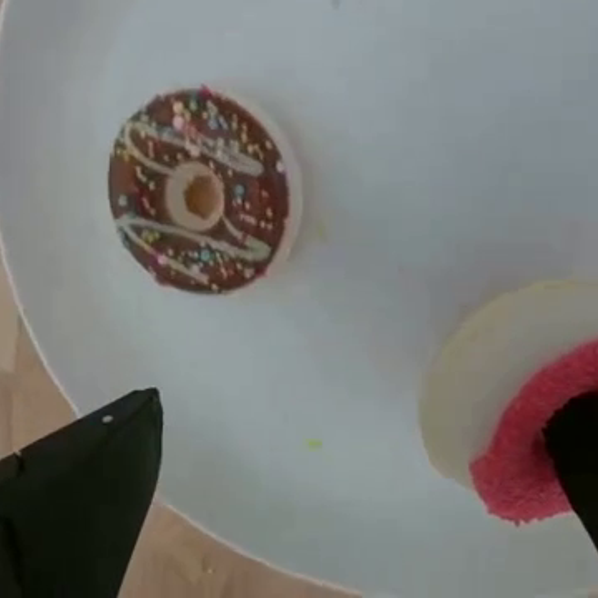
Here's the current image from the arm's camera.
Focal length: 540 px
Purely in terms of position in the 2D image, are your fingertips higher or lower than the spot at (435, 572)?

higher

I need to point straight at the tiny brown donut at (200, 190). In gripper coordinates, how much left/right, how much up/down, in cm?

left: 3.3 centimeters, up: 3.8 centimeters

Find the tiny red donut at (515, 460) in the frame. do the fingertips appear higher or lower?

higher

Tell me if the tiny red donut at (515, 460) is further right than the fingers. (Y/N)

Y

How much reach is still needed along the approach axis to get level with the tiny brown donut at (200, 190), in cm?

2.8 centimeters

